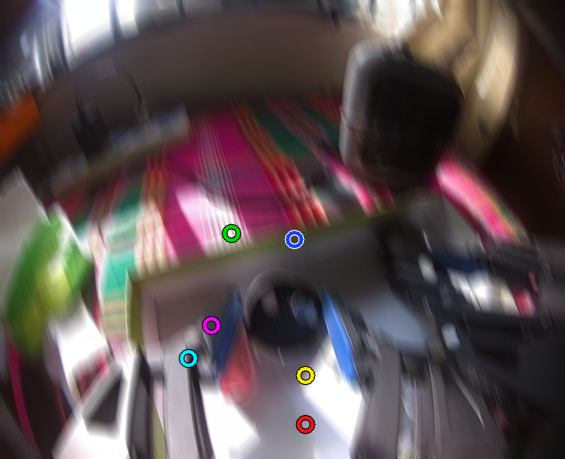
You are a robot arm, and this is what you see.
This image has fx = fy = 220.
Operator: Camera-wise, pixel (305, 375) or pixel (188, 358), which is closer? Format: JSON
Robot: {"estimate": "pixel (188, 358)"}
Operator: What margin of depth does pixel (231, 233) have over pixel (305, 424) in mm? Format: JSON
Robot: {"estimate_mm": 74}
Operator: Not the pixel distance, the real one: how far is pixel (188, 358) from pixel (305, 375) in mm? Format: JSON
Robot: {"estimate_mm": 70}
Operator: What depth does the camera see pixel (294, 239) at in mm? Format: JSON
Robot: {"estimate_mm": 129}
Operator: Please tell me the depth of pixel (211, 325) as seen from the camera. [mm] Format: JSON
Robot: {"estimate_mm": 87}
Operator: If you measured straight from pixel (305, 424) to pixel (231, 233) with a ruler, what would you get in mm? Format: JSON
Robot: {"estimate_mm": 139}
